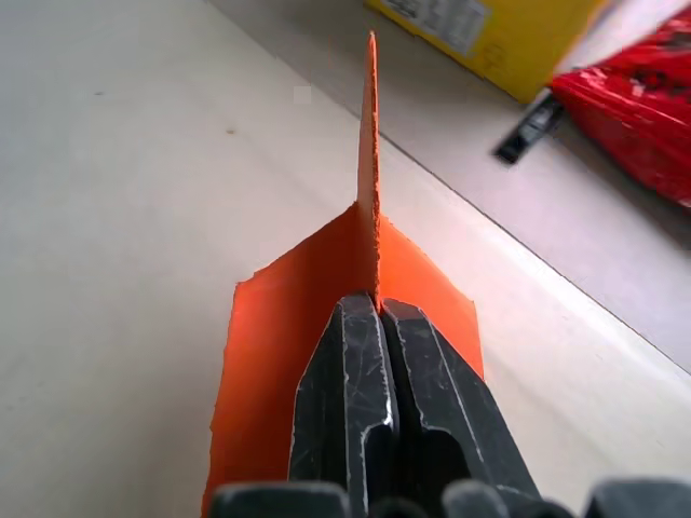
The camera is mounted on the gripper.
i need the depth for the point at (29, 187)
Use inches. 7.6 in.
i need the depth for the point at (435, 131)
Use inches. 9.4 in.
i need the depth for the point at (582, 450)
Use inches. 6.6 in.
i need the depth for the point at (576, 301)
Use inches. 7.9 in.
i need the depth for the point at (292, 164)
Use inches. 8.6 in.
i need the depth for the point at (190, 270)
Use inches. 7.2 in.
